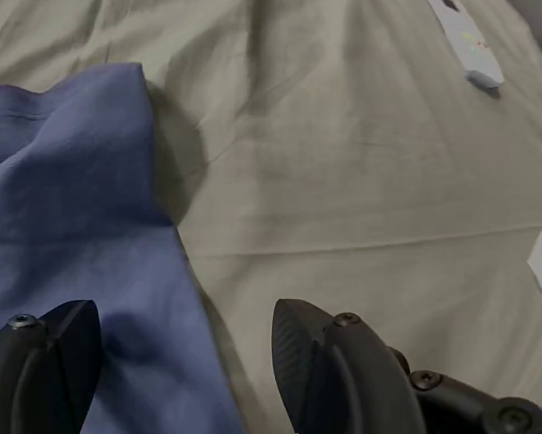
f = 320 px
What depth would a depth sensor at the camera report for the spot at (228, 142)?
14.1 centimetres
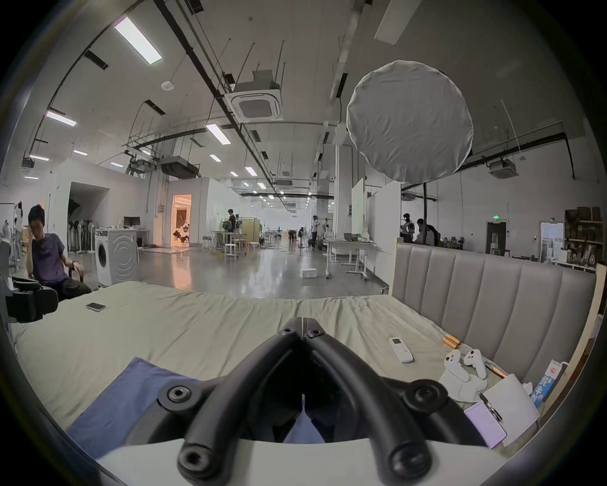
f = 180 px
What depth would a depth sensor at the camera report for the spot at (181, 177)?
617.3 centimetres
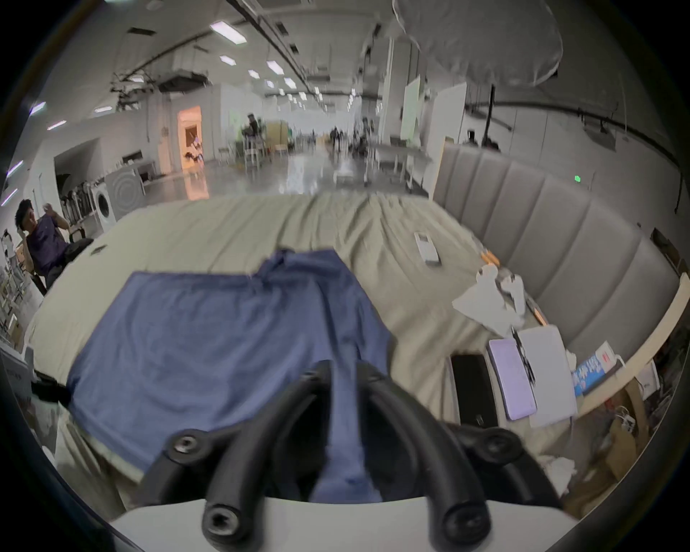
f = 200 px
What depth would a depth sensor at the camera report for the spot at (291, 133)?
547.4 centimetres
